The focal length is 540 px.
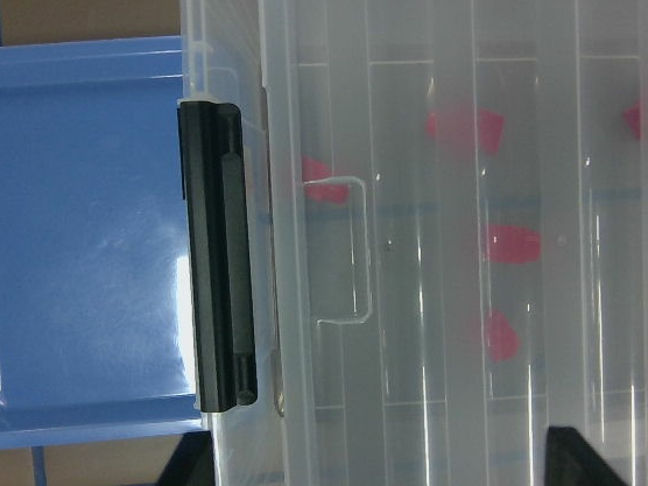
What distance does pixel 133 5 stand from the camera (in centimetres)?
45.5

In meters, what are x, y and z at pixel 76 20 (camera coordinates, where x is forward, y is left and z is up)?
(0.455, 0.207, 0.187)

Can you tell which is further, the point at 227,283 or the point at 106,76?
the point at 106,76

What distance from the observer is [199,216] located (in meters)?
0.267

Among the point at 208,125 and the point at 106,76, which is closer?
the point at 208,125

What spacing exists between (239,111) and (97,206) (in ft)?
0.803

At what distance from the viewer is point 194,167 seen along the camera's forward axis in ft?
0.871

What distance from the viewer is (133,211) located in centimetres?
46.3

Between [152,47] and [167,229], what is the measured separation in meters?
0.147

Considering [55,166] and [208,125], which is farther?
[55,166]

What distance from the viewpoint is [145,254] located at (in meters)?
0.465

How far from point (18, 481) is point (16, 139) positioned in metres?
0.299

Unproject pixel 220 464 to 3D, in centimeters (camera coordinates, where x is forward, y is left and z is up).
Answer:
(27.8, 5.3, -11.4)

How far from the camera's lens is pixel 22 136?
0.458 metres

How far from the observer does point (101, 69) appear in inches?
17.34

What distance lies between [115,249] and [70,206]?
52mm

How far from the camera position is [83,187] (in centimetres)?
46.1

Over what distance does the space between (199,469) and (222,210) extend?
15.9 centimetres

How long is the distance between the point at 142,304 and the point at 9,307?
4.43 inches

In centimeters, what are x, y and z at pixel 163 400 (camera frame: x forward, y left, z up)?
(47.0, 13.8, -13.6)

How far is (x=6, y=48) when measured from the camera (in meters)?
0.431
